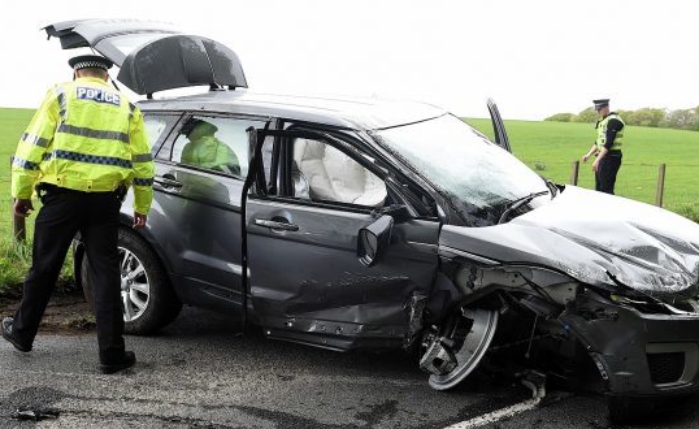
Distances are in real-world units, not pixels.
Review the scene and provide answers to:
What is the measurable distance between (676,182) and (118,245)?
1102 inches

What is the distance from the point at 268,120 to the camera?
5.47 meters

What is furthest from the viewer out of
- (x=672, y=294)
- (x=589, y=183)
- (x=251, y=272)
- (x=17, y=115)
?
(x=17, y=115)

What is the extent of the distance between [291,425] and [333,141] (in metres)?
1.69

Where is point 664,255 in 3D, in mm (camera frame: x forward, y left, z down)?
(4719, -1694, 220)

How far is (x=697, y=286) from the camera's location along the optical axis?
4555 millimetres

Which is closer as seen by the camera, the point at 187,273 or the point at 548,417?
the point at 548,417

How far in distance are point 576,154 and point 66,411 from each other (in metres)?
39.1

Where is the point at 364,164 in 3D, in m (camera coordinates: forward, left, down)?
(5.15, -0.09, -0.29)

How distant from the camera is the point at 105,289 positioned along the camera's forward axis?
547 cm

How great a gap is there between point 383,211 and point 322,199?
1.55 ft

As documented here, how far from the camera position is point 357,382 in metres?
5.21

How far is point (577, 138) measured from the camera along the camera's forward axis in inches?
1997

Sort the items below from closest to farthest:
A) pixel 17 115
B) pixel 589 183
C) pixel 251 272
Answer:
pixel 251 272 < pixel 589 183 < pixel 17 115

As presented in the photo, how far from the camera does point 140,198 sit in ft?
18.1

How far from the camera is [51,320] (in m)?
6.59

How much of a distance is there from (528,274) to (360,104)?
5.86 feet

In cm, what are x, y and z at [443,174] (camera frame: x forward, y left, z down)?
(515, -55, -23)

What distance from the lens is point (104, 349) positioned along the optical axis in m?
5.39

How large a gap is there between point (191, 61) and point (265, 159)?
1.60m

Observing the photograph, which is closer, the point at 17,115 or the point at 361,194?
the point at 361,194

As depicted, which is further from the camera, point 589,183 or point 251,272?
point 589,183

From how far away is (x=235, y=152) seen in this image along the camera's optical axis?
562 cm
